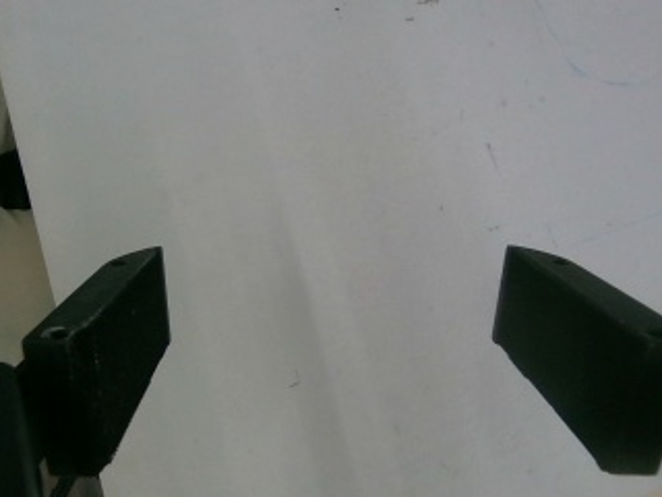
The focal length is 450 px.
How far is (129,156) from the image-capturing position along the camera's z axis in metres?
0.225

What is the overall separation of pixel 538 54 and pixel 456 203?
10.1cm

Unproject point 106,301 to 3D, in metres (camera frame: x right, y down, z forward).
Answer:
(-0.038, 0.009, 0.073)

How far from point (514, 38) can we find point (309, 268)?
17.4cm

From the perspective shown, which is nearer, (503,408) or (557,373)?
(557,373)

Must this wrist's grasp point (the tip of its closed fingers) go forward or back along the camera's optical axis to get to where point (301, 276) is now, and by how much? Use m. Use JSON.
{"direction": "forward", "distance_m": 0.112}

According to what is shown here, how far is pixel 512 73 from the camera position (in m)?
0.257

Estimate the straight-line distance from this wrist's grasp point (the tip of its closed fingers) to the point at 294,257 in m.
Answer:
0.114

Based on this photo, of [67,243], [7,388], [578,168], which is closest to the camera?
[7,388]

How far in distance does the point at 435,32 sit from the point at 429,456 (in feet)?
0.732

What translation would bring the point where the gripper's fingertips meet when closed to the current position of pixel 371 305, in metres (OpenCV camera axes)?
(0.021, 0.022, 0.114)

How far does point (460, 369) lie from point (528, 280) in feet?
0.468

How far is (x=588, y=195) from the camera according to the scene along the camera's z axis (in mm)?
250

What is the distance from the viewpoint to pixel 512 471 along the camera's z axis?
222mm

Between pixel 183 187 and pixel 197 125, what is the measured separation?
0.035m

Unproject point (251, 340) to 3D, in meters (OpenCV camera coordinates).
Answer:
(-0.039, 0.045, 0.217)

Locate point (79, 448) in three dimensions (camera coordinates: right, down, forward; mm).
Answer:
(-39, 31, 66)

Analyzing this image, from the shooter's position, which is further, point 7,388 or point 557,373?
point 557,373

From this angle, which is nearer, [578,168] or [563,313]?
[563,313]

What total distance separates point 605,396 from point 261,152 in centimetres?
19.1

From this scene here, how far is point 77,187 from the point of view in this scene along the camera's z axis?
0.718 ft

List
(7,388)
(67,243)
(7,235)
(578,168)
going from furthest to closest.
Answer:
1. (7,235)
2. (578,168)
3. (67,243)
4. (7,388)

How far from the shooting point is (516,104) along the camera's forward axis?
0.833ft

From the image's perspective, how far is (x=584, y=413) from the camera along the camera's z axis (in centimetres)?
8.2

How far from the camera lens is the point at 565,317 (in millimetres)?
86

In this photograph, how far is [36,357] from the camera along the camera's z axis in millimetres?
62

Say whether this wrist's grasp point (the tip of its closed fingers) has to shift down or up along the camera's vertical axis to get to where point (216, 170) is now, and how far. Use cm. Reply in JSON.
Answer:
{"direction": "up", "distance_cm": 4.7}
